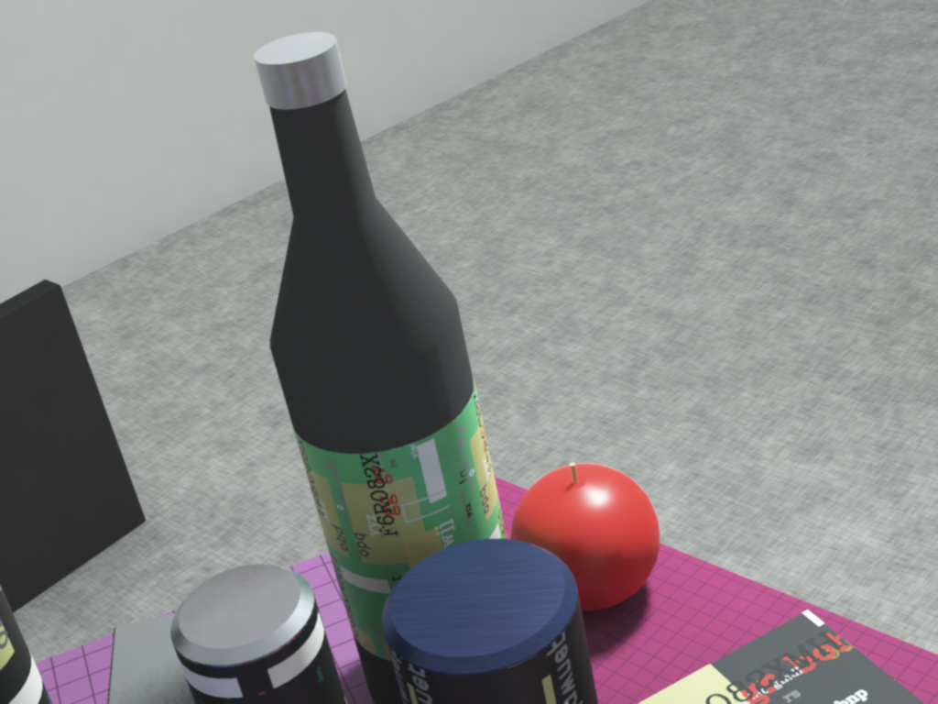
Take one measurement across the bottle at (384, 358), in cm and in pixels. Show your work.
Real size ~ 7.3 cm
Opposite edges: (282, 387), (463, 336)
Size in pixels = sqrt((463 - 282)**2 + (387 - 336)**2) = 188 px
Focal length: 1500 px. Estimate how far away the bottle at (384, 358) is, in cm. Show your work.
Depth = focal length * real size / size in pixels = 1500 * 7.3 / 188 = 58.2 cm
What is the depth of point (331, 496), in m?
0.601
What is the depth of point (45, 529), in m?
2.220
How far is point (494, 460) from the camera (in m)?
2.331
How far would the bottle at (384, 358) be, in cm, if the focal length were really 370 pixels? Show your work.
Depth = focal length * real size / size in pixels = 370 * 7.3 / 188 = 14.4 cm
